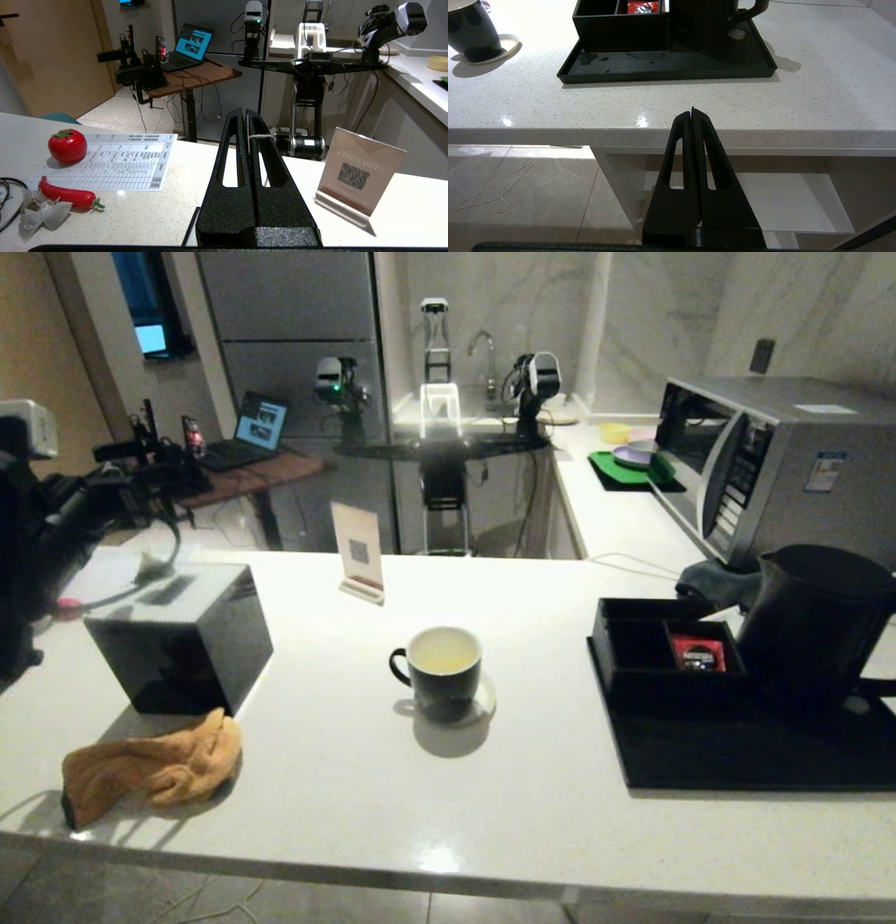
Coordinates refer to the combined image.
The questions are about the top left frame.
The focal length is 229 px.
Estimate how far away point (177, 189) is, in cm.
46.8
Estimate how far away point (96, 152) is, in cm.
56.8
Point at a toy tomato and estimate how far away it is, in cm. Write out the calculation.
Position in the image: (67, 145)
Edge pixels: (59, 130), (76, 163)
Apparent size = sqrt((76 - 59)^2 + (163 - 130)^2) = 37 px
True size: about 8.4 cm
Depth = focal length * true size / apparent size = 229 * 8.4 / 37 = 52.0 cm
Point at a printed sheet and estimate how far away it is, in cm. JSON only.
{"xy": [116, 164], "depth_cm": 53.0}
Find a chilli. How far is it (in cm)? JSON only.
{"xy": [68, 196], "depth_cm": 41.6}
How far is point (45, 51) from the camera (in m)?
1.840
